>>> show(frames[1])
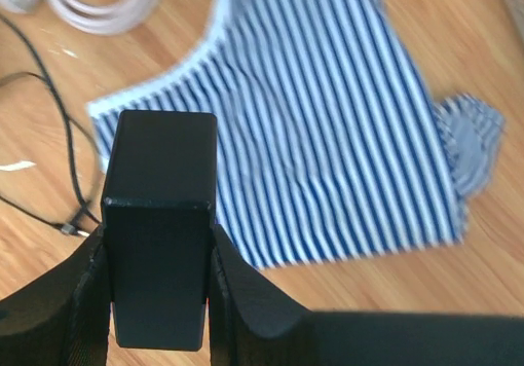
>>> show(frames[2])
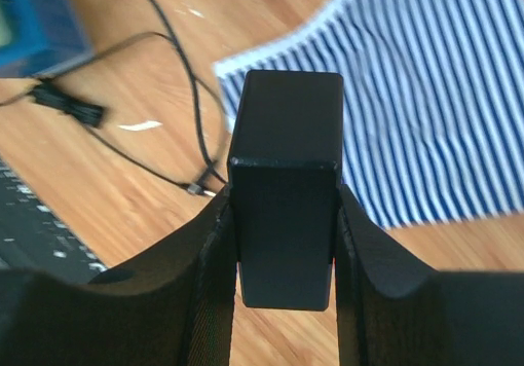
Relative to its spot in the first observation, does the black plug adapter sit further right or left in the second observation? Right.
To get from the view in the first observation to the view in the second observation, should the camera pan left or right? Left.
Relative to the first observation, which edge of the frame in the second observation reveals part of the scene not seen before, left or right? Left.
